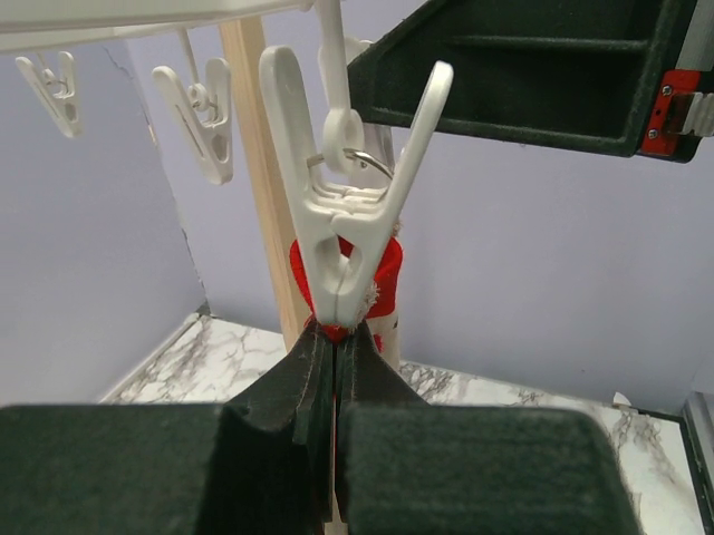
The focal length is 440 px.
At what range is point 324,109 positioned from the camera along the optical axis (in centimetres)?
51.5

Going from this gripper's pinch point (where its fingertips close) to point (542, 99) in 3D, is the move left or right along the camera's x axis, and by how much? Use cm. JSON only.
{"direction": "right", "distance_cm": 5.5}

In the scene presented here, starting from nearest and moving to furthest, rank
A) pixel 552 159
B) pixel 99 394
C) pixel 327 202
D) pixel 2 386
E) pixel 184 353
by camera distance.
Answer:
pixel 327 202
pixel 552 159
pixel 2 386
pixel 99 394
pixel 184 353

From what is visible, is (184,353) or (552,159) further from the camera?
(184,353)

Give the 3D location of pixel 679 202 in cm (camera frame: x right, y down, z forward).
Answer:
(31.8, -7.0, 43.0)

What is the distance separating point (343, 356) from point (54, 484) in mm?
78

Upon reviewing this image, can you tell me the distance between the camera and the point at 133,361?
26.23 inches

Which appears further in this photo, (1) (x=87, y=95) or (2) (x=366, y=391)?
(1) (x=87, y=95)

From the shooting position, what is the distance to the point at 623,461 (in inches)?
18.81

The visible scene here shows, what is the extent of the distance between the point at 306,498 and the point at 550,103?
109mm

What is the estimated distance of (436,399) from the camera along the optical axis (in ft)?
1.873

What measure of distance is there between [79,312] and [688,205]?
721 mm

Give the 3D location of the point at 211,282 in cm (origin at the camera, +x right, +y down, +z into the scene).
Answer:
(-26.4, 1.7, 77.2)

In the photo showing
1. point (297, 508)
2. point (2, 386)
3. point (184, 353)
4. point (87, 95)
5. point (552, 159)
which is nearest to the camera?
point (297, 508)

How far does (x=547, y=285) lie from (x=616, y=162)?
0.540 ft

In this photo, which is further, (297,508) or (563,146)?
(563,146)

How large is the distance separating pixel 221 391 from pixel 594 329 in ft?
1.638

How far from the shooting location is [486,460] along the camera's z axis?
0.032 m

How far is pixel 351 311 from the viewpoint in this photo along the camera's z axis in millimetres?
110

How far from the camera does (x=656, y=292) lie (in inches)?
19.26

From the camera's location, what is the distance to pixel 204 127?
0.602 ft

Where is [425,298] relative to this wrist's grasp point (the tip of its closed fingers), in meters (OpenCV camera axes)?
(0.097, 0.016, 0.464)

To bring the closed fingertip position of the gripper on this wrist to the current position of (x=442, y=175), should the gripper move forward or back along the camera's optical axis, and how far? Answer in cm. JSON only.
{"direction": "forward", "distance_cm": 36.0}

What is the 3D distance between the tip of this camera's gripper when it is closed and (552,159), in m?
0.392

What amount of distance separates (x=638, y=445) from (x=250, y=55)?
0.557 m

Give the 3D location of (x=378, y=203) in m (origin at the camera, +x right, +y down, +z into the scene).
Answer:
(0.004, -0.015, 0.094)

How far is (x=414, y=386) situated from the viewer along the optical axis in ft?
1.950
